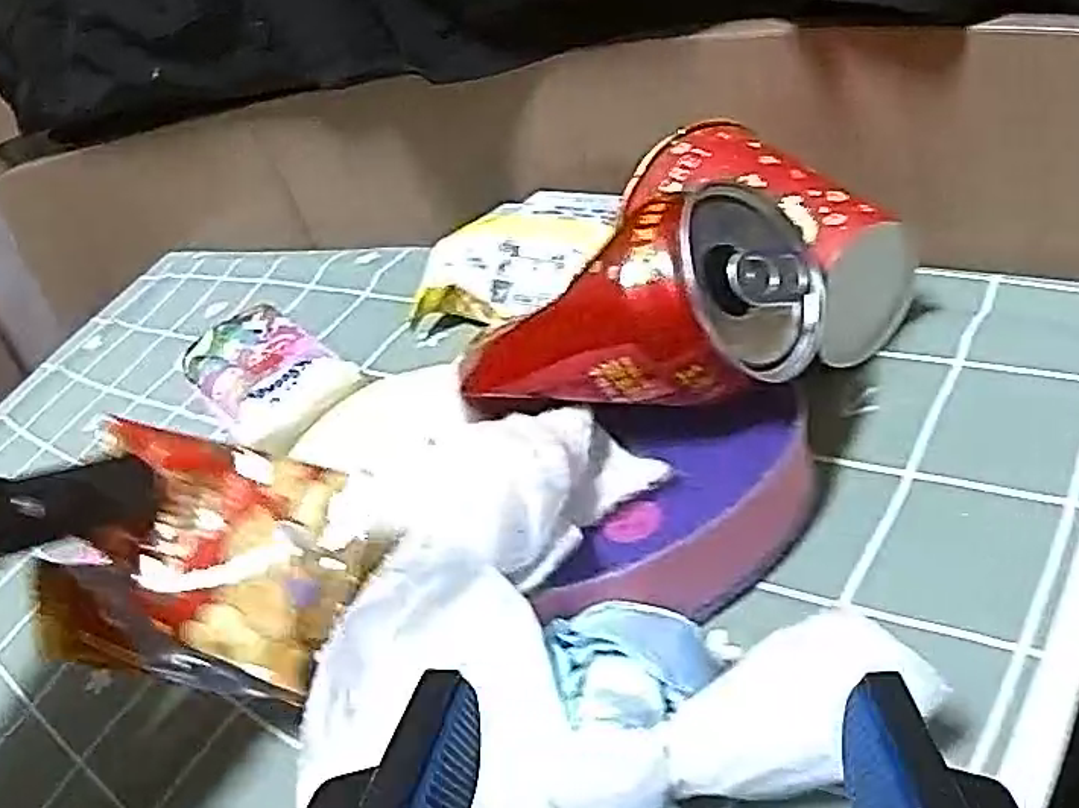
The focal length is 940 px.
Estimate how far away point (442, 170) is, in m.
0.43
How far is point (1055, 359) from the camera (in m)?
0.28
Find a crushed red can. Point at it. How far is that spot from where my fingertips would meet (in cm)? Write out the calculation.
Where the fingertips would meet: at (663, 711), depth ≈ 12.9 cm
Crushed red can: at (699, 304), depth ≈ 22.1 cm
Forward = object depth - fingertip depth = 22.1 - 12.9 = 9.2 cm
Right of the fingertips ≈ 0.9 cm
Down from the fingertips ≈ -7.2 cm
Total distance = √(forward² + right² + down²) = √(9.2² + 0.9² + (-7.2)²) = 11.7 cm
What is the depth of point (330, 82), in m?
0.34
